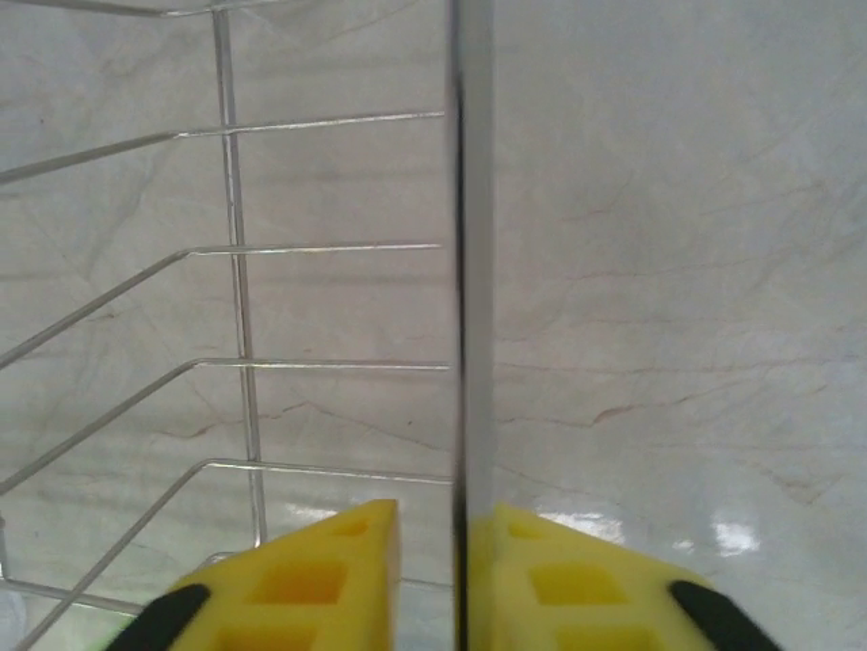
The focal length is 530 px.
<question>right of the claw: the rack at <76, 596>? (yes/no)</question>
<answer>No.</answer>
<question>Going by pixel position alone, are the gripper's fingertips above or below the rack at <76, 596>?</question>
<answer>Above.</answer>
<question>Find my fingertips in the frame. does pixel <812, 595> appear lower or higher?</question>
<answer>Lower.</answer>
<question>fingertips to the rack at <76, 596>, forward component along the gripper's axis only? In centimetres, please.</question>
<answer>8.1 cm.</answer>
